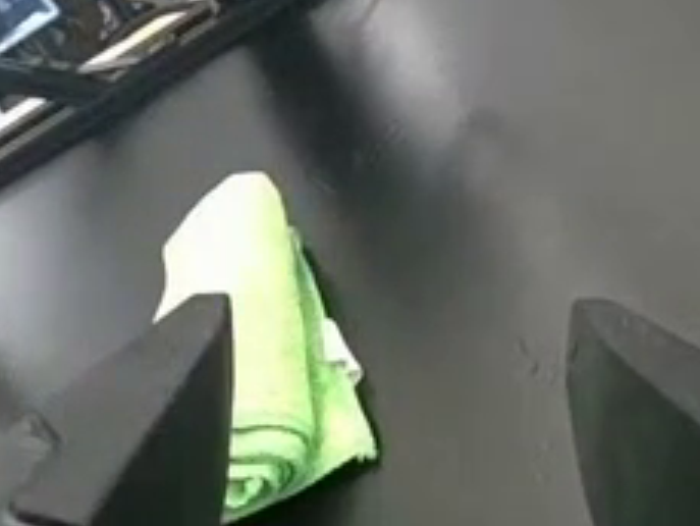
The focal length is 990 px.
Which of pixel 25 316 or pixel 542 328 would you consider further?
pixel 25 316

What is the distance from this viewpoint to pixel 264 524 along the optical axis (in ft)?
1.105

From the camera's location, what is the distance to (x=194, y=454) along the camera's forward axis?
0.273 ft

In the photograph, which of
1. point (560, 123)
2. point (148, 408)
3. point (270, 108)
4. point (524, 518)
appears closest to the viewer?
point (148, 408)

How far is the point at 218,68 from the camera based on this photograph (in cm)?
67.4

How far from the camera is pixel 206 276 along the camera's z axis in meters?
0.384

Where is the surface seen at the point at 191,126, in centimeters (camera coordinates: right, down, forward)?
(-10.2, -8.8, 62.4)

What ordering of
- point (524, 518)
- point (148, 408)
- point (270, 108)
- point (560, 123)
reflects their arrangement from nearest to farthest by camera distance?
point (148, 408) → point (524, 518) → point (560, 123) → point (270, 108)

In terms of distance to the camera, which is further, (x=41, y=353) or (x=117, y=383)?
(x=41, y=353)

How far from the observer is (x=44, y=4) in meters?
2.421

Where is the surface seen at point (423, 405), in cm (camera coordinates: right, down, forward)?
(2.4, 4.7, 34.0)

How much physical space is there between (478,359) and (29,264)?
34.4 cm

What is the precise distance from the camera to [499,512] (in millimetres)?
293

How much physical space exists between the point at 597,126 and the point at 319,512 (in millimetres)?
192

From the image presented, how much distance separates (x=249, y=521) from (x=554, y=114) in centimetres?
21.2

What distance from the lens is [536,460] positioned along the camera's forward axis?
0.982ft

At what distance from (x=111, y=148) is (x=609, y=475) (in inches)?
23.94

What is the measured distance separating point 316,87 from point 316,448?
0.291 m

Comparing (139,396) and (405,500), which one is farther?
(405,500)

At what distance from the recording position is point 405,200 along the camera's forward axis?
1.433 feet

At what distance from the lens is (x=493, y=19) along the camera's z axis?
0.521 m

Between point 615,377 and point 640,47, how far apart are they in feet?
1.219

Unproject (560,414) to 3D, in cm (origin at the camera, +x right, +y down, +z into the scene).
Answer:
(6.3, 4.5, 30.7)
